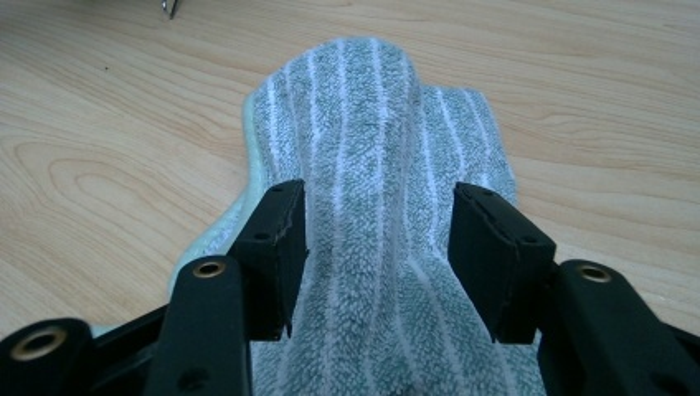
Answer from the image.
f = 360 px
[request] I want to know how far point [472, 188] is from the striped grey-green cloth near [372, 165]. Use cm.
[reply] 3.9 centimetres
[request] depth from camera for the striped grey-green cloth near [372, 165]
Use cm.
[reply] 12.4 centimetres
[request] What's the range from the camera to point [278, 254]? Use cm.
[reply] 7.1 centimetres
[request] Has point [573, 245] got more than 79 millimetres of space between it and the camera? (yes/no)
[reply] yes
